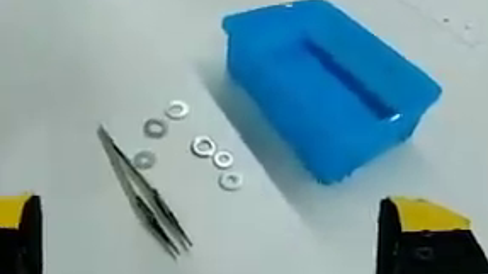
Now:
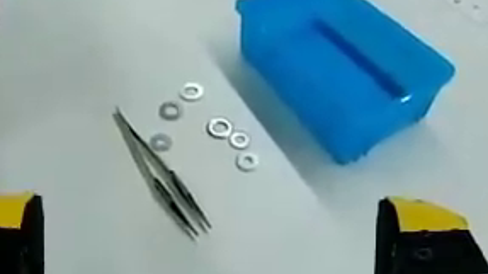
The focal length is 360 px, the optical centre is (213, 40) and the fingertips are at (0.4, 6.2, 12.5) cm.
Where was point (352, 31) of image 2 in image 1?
[340, 50]
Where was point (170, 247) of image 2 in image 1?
[153, 264]
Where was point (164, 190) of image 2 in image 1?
[146, 208]
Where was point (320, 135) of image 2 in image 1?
[305, 155]
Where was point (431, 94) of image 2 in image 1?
[417, 115]
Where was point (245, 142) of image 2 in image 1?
[229, 161]
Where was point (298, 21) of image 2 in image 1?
[286, 39]
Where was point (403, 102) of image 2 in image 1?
[390, 122]
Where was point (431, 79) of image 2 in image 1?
[417, 99]
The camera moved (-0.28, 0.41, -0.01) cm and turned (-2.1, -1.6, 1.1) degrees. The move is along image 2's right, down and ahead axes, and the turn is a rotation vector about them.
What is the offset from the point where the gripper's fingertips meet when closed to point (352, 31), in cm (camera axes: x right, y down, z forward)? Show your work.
Same point in image 1: (340, 50)
Lens distortion: small
Without the rotation = (340, 50) rotated by (2.1, 1.6, -1.1) degrees = (351, 34)
Shift in y = 34 - 31 = 3 px, too small to triangulate
Depth ≈ 34.6 cm
Right of the camera ≈ 14.1 cm
Down from the camera ≈ -0.9 cm
Offset = (right, down, depth) - fingertips = (14.1, -0.9, 34.6) - (0.4, 6.2, 12.5) = (13.7, -7.1, 22.1) cm
Would the fingertips close on that exact spot? no
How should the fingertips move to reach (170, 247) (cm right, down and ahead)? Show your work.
Same point in image 1: (153, 264)
Lens distortion: too large to triangulate
Depth ≈ 18.8 cm
Right of the camera ≈ -2.5 cm
Down from the camera ≈ 12.3 cm
Offset = (right, down, depth) - fingertips = (-2.5, 12.3, 18.8) - (0.4, 6.2, 12.5) = (-2.9, 6.1, 6.3) cm
Would the fingertips close on that exact spot? no
